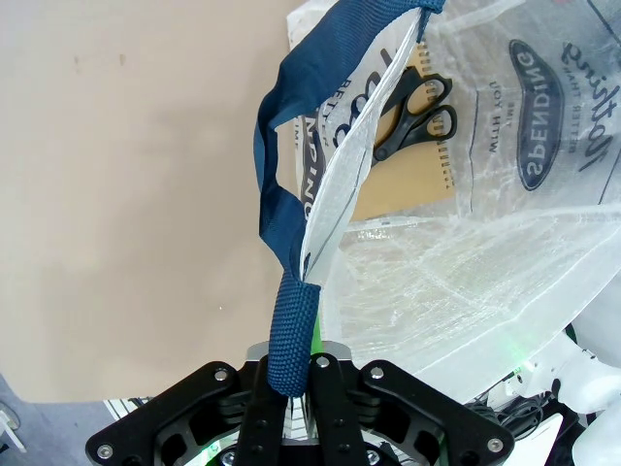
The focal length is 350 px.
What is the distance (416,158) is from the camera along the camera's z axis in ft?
1.20

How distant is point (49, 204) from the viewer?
320 mm

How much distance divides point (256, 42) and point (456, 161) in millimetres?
254

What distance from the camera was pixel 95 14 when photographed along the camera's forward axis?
27.1cm

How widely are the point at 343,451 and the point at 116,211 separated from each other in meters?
0.35

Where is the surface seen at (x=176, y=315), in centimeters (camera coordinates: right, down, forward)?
(-15.7, 9.0, 38.5)

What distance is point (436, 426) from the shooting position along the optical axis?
8.3 cm

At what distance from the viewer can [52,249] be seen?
33.4cm

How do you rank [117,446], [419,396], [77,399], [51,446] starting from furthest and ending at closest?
[51,446]
[77,399]
[419,396]
[117,446]

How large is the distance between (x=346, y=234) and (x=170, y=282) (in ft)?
0.68

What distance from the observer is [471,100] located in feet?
1.20

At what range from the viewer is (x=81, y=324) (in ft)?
1.20

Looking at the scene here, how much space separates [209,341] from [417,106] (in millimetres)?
359

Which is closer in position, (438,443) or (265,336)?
(438,443)

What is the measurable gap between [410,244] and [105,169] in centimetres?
35.2

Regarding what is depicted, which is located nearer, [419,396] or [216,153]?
[419,396]

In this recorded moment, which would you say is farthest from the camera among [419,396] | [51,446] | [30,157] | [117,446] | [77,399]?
[51,446]

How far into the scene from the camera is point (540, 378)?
1.911ft

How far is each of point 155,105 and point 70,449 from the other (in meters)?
2.11

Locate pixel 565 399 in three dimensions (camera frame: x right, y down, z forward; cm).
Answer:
(50.0, 31.7, 50.8)

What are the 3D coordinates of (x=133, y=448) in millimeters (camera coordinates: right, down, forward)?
(-45, 53, 70)

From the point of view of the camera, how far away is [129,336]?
0.38 meters

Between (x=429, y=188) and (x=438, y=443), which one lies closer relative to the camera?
(x=438, y=443)
